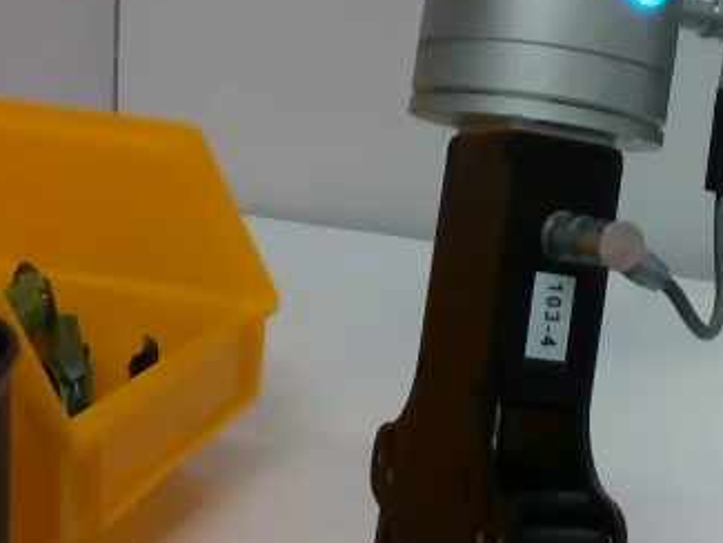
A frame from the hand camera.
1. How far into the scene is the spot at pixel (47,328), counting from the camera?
Roughly 478 mm from the viewpoint.
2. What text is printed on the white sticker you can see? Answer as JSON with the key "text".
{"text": "103-4"}
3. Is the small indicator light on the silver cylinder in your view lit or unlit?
Lit
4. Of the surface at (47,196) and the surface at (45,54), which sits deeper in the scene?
That would be the surface at (45,54).
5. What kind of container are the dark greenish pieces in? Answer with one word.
Bin
